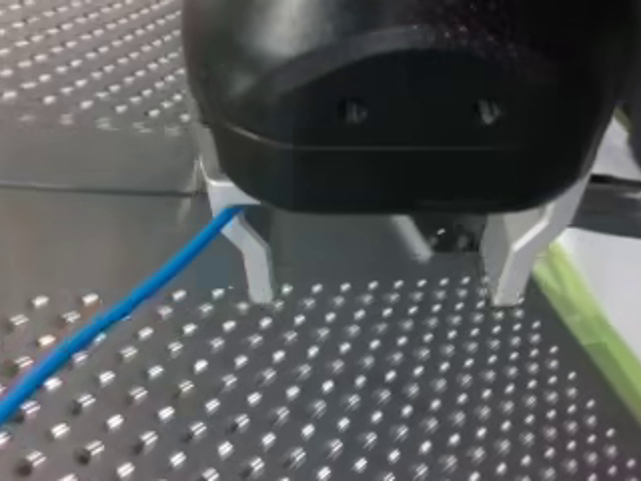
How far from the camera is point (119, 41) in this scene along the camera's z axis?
1.386ft

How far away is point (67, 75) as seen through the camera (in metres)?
0.373

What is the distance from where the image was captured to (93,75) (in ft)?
1.263

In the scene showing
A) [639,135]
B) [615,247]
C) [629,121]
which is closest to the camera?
[615,247]

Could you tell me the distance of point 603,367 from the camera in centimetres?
40.6

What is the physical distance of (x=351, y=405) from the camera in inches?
11.47

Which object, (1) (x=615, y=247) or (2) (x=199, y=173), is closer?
(2) (x=199, y=173)

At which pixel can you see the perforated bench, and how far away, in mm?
(359,401), 296 mm

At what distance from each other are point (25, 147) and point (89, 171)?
0.032 metres

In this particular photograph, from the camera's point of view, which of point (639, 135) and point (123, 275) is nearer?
point (123, 275)

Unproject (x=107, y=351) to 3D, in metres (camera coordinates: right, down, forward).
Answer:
(-0.089, 0.047, 0.258)

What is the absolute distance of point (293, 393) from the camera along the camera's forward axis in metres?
0.282

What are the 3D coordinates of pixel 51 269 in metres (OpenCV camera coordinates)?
(-0.119, 0.013, 0.274)

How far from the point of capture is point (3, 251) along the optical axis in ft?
0.887

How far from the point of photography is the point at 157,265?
301mm

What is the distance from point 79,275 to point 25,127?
102 millimetres

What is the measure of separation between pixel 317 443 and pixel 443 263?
0.178 metres

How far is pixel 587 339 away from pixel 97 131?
13.65 inches
